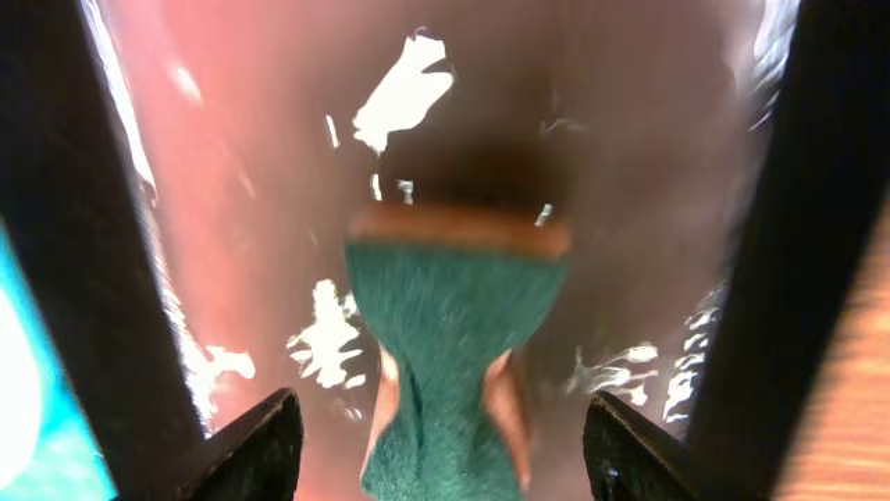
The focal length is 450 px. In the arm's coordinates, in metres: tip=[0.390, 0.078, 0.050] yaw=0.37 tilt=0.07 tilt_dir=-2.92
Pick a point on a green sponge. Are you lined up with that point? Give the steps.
Green sponge: pixel (455, 304)
Spot straight below the gripper: (446, 356)
Error right in the picture ≈ 0.001 m
Error up in the picture ≈ 0.014 m
Picture right, in the arm's axes = (cos(yaw), sin(yaw)) = (cos(0.37), sin(0.37)) = (0.932, 0.362)
Picture up, in the arm's axes = (-sin(yaw), cos(yaw)) = (-0.362, 0.932)
Move = error right * picture right + error up * picture up = 0.001 * (0.932, 0.362) + 0.014 * (-0.362, 0.932) = (-0.004, 0.013) m
Target = tip + move = (0.390, 0.078) + (-0.004, 0.013) = (0.386, 0.091) m
Length of the move = sqrt((-0.004)^2 + 0.013^2) = 0.014 m
Lined up (within 0.02 m)? 0.014 < 0.02, so yes
